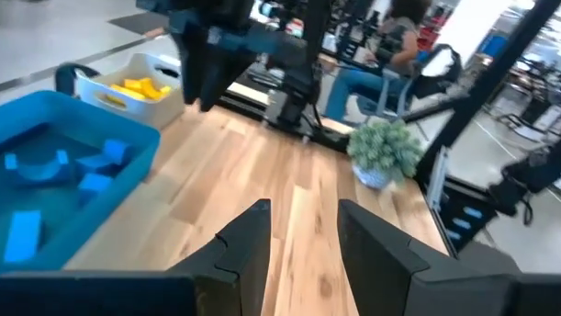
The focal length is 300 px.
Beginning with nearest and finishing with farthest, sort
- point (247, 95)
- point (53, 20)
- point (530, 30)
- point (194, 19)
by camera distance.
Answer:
point (194, 19), point (530, 30), point (247, 95), point (53, 20)

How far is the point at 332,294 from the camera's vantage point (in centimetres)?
38.8

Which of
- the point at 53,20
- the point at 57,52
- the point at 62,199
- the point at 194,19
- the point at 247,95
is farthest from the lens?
the point at 53,20

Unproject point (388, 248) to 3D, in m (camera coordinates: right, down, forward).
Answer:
(0.025, 0.021, 0.068)

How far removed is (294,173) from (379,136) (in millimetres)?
185

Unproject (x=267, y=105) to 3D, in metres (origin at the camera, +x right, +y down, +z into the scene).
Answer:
(-0.034, -0.140, 0.793)

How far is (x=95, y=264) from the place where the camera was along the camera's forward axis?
319 mm

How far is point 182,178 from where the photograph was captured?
1.574 feet

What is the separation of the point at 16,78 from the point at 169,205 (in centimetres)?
228.3

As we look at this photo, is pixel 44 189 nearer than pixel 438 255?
No

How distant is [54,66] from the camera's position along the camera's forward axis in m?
2.243

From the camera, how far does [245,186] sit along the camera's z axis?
520mm

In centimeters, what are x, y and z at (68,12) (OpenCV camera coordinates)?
(-228.3, -156.7, 320.4)

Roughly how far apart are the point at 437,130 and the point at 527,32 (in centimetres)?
24.8

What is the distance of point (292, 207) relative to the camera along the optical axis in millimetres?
515

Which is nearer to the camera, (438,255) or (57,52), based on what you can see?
(438,255)

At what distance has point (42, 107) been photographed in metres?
0.438

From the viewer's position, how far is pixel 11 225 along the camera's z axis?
0.320 meters

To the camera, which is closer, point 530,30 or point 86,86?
point 86,86

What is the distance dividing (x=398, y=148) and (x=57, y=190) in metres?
0.561

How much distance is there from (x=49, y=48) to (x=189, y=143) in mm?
2701

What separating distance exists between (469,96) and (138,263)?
701 mm

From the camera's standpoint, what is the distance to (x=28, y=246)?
0.974ft
